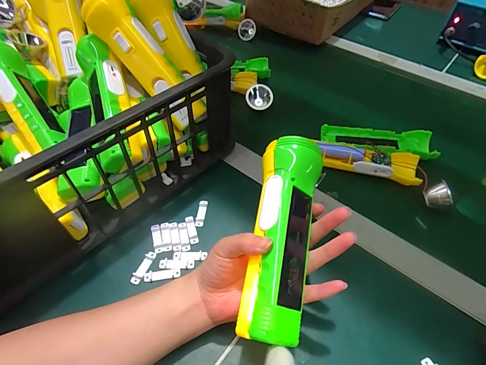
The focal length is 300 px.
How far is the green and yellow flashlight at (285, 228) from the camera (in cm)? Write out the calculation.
Endpoints: (295, 135), (265, 343)
True span ≈ 17.5 cm
Apparent span = √((295 - 265)² + (343 - 135)²) = 210 px
Depth = focal length × true span / apparent span = 300 × 17.5 / 210 = 25.0 cm
